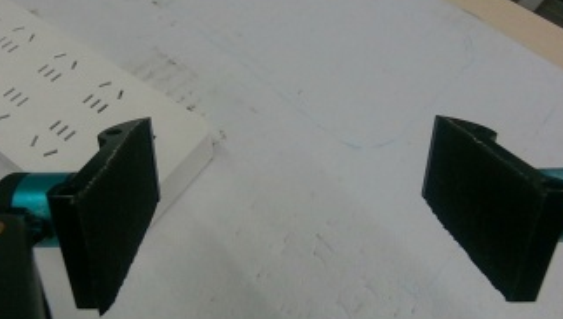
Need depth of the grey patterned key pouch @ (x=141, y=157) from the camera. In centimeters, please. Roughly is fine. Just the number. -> not in view
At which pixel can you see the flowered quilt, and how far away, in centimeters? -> not visible
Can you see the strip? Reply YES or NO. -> YES
